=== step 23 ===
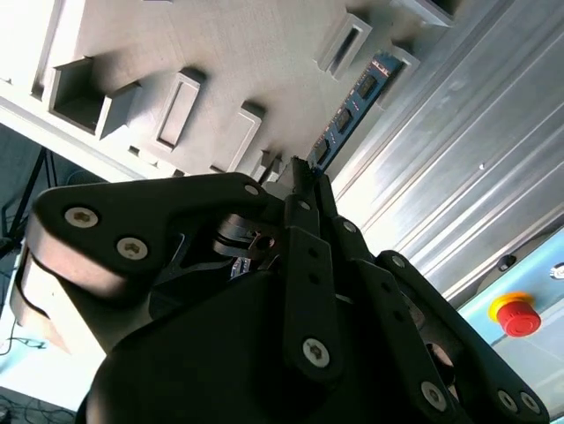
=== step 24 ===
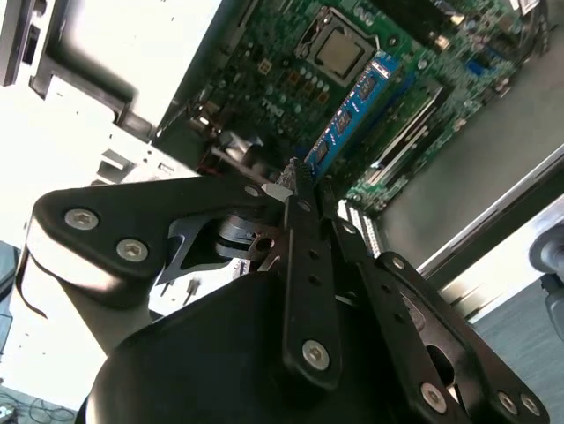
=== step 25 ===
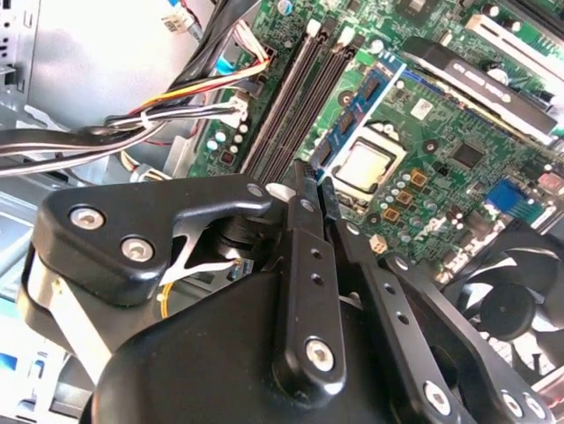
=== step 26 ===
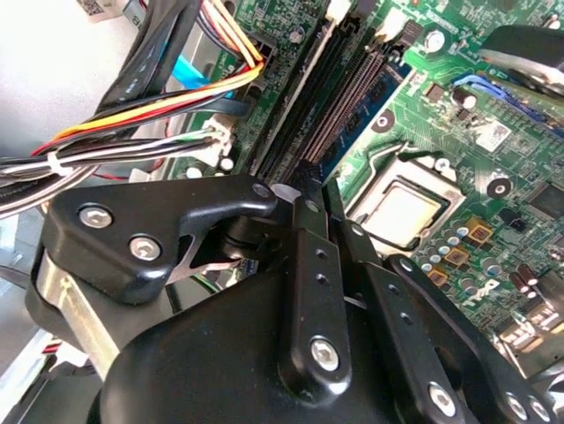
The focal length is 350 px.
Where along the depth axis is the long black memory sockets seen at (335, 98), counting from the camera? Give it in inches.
Roughly 6.0 inches from the viewpoint.

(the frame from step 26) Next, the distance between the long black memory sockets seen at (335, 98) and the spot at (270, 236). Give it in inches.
Close to 2.9 inches.

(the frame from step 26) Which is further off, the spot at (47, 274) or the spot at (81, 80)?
It would be the spot at (81, 80).

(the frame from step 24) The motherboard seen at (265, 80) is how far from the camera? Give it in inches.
It's about 14.3 inches away.

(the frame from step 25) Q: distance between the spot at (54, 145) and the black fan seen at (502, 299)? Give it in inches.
About 10.8 inches, straight-line.

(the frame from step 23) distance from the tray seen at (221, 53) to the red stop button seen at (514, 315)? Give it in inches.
I get 11.7 inches.

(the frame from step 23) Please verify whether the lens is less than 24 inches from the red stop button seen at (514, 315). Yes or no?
Yes

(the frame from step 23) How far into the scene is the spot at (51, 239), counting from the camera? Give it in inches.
It's about 2.8 inches away.

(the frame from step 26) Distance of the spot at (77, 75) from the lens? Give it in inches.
It's about 7.0 inches away.

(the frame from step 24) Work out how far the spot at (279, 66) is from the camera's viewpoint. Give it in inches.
14.0 inches, roughly.

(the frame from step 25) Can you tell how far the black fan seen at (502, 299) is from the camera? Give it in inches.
It's roughly 8.6 inches from the lens.

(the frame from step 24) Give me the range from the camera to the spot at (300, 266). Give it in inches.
Looks like 3.5 inches.

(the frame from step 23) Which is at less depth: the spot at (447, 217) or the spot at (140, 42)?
The spot at (140, 42), I think.

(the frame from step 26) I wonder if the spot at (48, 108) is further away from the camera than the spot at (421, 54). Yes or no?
Yes

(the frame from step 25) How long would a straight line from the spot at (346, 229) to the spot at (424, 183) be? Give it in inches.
They're about 7.1 inches apart.

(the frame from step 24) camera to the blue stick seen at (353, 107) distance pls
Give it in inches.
Somewhere near 5.8 inches.

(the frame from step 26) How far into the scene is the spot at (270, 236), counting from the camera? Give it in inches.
Approximately 4.5 inches.

